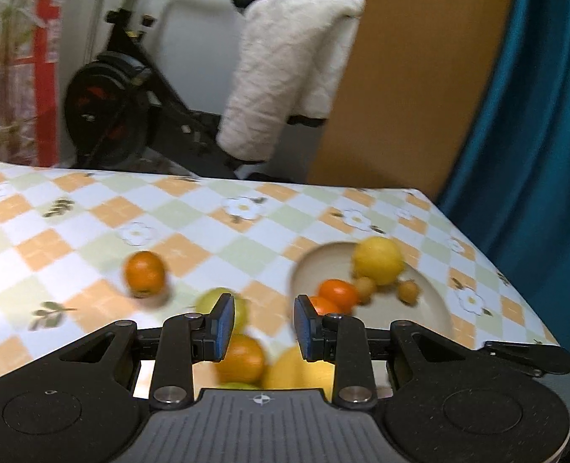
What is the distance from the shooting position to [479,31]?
469 mm

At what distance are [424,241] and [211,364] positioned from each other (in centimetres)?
39.9

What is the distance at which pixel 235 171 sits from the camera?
49.70 inches

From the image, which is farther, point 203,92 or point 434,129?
point 203,92

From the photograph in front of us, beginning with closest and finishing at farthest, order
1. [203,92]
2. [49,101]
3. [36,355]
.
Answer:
[36,355], [49,101], [203,92]

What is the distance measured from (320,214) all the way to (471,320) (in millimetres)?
272

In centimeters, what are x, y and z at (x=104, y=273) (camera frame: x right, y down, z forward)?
(-17.9, 4.3, 27.6)

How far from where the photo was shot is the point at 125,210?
36.1 cm

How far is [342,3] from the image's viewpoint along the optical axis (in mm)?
660

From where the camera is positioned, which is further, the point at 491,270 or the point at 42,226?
the point at 491,270

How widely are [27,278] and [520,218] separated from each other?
0.822 meters

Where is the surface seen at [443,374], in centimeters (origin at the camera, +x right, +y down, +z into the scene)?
(3.9, 3.5, 6.4)

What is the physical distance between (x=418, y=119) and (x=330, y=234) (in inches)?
14.92

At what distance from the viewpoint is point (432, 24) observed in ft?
1.602

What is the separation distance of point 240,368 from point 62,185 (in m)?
0.361

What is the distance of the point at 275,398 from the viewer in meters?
0.060

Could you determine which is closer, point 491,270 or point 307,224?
point 307,224

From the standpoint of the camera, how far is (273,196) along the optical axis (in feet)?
1.587

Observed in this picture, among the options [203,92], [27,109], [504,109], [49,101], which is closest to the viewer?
[504,109]

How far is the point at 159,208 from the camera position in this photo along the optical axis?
15.18 inches

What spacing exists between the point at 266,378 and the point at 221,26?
1291 mm

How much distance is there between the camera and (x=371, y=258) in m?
0.336

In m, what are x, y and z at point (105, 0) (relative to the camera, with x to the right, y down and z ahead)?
(-0.816, -1.089, 0.992)
